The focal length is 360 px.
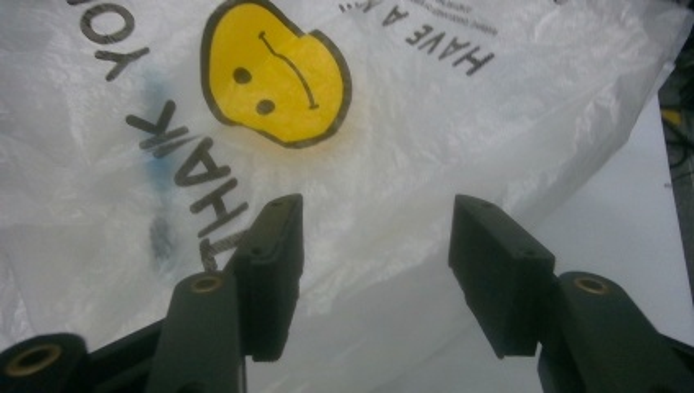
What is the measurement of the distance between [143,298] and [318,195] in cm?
10.6

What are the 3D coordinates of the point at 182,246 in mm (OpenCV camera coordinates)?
(-91, 28, 198)

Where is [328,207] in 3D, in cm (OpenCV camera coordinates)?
(-1.0, 0.6, 20.1)

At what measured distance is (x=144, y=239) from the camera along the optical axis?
0.20 m

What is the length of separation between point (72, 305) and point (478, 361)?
0.20 meters

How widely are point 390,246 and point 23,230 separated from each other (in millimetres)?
217

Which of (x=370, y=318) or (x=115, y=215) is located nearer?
(x=370, y=318)

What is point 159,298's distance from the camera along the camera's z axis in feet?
0.60

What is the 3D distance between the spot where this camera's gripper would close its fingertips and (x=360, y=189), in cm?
8.7

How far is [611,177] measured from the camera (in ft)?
0.68

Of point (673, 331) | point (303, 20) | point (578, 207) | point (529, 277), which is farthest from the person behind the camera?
point (303, 20)

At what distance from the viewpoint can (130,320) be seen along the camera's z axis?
17.9 cm

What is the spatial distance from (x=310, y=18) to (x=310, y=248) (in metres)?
0.15

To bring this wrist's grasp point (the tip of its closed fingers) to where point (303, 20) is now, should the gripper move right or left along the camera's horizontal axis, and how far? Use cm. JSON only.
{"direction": "left", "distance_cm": 3.7}

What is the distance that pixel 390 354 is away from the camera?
0.533 ft

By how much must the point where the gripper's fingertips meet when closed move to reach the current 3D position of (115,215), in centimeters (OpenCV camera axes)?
(-14.7, 0.5, 9.9)

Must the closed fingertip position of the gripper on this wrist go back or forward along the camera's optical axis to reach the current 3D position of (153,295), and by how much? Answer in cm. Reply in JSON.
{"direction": "forward", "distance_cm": 7.2}

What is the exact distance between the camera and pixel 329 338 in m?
0.17

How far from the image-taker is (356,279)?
0.18m

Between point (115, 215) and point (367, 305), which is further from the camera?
point (115, 215)

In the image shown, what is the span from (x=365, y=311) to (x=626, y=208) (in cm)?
15.5

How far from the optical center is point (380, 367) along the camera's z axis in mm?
160

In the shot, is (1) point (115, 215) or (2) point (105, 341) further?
(1) point (115, 215)

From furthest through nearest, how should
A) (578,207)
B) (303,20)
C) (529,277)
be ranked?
(303,20) → (578,207) → (529,277)

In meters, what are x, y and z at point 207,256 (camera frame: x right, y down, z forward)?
(-0.076, 0.033, 0.193)

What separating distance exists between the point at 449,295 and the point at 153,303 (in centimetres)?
15.0

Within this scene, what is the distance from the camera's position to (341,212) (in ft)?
0.65
